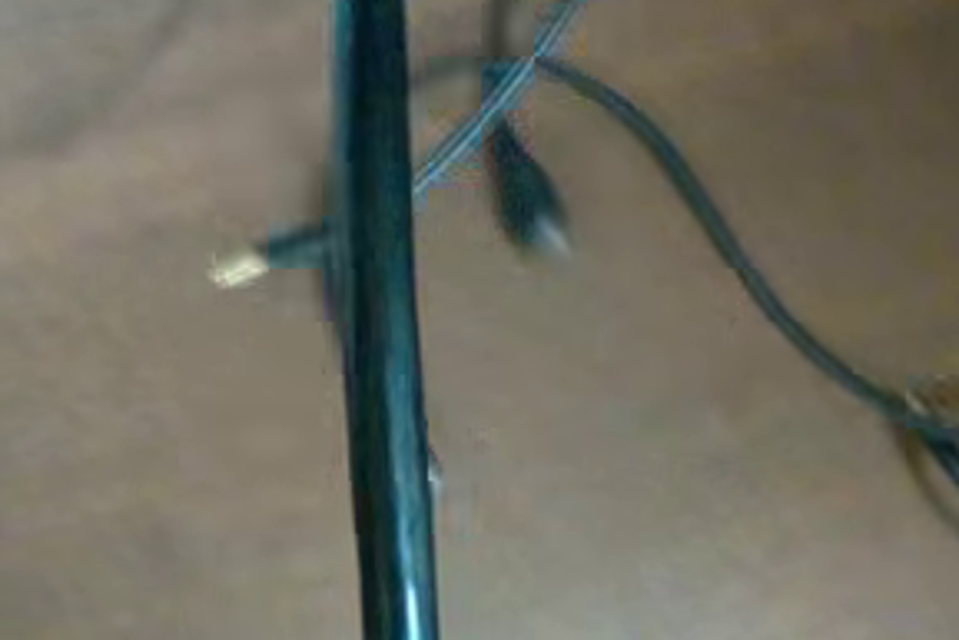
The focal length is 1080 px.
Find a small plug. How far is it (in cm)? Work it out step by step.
Pixel: (529, 197)
Edges: (492, 133), (553, 254)
Span in the image = √((553 − 492)² + (254 − 133)²) = 136 px
Physical span ≈ 5.3 cm
Depth = focal length × physical span ÷ span in the image = 1080 × 5.3 ÷ 136 = 42.1 cm
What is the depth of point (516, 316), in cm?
40.3
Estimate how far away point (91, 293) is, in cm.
38.2
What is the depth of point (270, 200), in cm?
39.6
